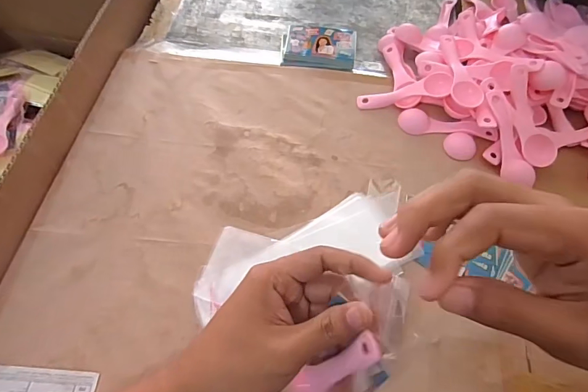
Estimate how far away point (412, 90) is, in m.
0.463
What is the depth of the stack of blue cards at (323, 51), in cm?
52.7
